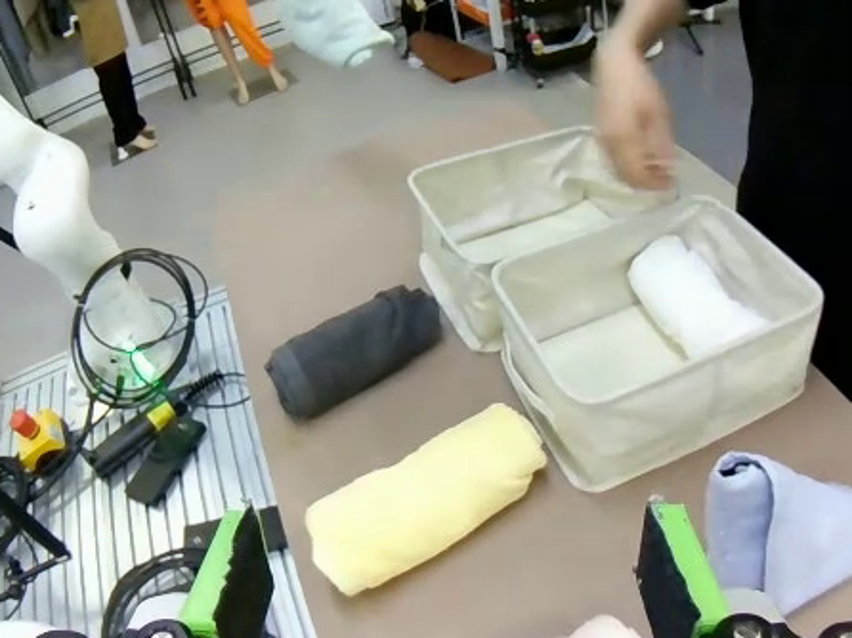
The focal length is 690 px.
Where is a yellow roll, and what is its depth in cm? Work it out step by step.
Position in the image: (404, 512)
Edge pixels: (316, 560), (539, 439)
Span in pixels = sqrt((539 - 316)^2 + (560 - 439)^2) = 254 px
Actual span ≈ 23.4 cm
Depth = focal length * actual span / span in pixels = 690 * 23.4 / 254 = 63.6 cm
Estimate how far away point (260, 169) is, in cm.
302.4
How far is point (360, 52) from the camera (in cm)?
87.6
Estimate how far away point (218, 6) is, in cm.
328.2
